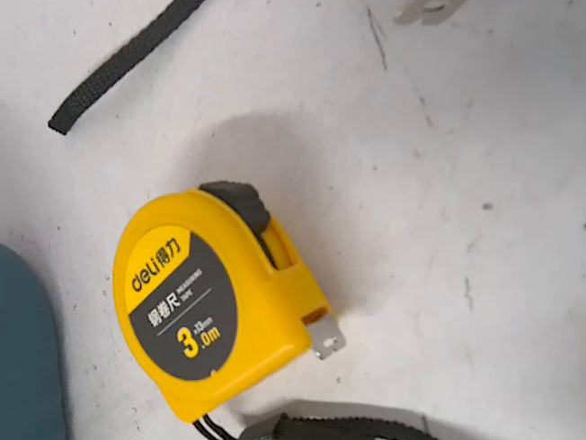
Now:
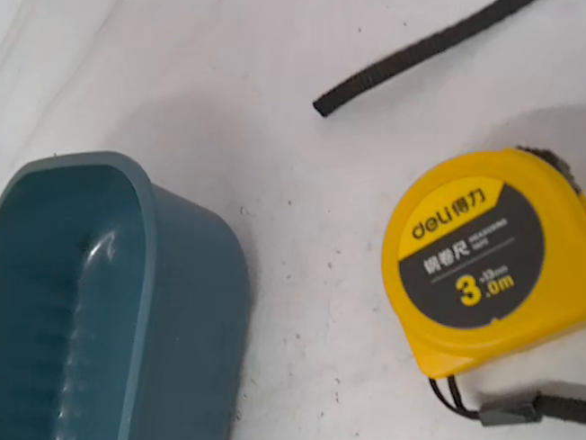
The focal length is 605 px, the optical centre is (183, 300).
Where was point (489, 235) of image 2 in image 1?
[191, 286]
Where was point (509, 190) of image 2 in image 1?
[196, 239]
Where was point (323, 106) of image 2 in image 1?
[58, 125]
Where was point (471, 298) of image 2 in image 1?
[191, 350]
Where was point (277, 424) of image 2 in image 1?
out of view
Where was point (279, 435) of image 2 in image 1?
out of view
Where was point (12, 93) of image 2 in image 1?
out of view
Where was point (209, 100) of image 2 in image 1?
out of view
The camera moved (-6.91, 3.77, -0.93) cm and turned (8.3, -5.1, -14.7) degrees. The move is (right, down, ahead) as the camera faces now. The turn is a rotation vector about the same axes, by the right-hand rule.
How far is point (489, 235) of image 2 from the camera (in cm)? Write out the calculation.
Match in image 1: (191, 286)
Lens distortion: small
With the camera's turn undone = (191, 286) rotated by (-8.3, 5.1, 14.7) degrees = (237, 383)
Shift in x = 237 − 489 = -252 px
Pixels from centre = 237 − 183 = 54 px
Depth = (focal length × move right − pixels from centre × move ahead) ÷ shift = (605 × (-6.91) − 54 × (-0.93)) ÷ (-252) = (-4180.55 − (-50.22)) ÷ (-252) = -4130.33 ÷ (-252) = 16.4 cm
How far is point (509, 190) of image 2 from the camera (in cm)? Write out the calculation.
Match in image 1: (196, 239)
Lens distortion: small, but non-square pixels can throw off triangulation
Estimated depth ≈ 16.0 cm
